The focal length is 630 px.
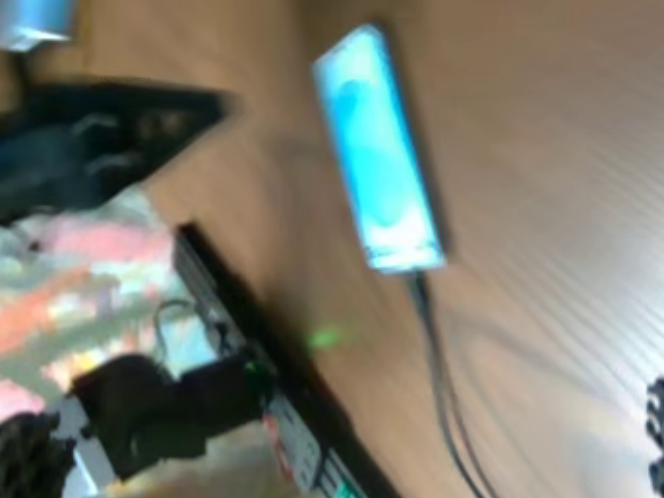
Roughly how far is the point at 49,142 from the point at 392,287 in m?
0.222

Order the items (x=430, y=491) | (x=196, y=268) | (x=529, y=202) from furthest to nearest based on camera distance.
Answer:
(x=196, y=268) > (x=430, y=491) > (x=529, y=202)

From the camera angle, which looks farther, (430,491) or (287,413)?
(287,413)

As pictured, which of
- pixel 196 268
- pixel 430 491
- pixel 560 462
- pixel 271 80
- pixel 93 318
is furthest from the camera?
pixel 93 318

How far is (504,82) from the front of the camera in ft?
0.976

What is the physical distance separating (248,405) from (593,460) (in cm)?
30.4

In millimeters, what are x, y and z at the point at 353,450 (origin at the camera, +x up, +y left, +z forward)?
(-153, -16, 489)

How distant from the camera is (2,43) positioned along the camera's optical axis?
1.022 ft

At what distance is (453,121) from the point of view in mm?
331

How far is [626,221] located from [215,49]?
39.5 cm

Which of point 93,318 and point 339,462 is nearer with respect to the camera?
point 339,462

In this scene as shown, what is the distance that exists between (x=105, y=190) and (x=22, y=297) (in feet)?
2.944

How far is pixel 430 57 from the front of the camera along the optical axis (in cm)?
33.3

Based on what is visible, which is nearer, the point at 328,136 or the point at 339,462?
the point at 328,136

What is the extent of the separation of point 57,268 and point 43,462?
3.553ft

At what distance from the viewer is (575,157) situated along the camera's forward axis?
10.85 inches

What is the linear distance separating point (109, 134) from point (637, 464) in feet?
0.888

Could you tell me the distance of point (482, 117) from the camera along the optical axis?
12.36 inches

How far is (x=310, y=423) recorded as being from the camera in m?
0.501

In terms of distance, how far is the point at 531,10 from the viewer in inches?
10.84

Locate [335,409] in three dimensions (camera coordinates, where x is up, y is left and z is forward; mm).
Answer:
(-128, -3, 511)

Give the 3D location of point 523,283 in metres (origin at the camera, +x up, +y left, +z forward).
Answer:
(-0.017, -0.097, 0.319)

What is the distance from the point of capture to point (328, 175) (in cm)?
44.3
